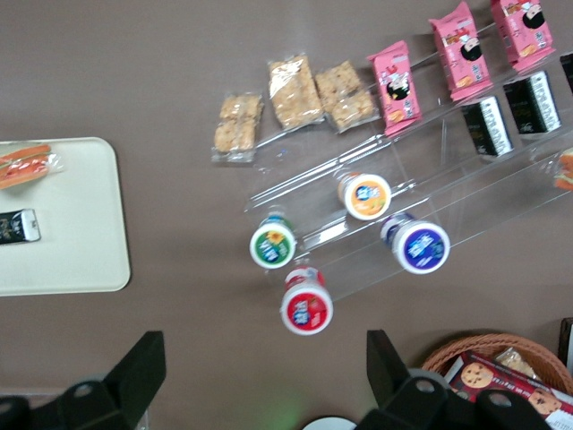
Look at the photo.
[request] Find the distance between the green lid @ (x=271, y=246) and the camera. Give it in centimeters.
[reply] 42.5 cm
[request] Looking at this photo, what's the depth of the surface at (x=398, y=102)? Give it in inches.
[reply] 19.7 in
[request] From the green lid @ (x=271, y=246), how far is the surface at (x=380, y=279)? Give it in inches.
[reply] 10.5 in
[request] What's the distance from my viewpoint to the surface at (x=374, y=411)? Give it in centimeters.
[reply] 7.9 cm
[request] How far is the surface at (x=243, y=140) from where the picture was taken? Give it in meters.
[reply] 0.525 m
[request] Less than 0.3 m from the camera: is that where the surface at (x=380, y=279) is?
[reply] No
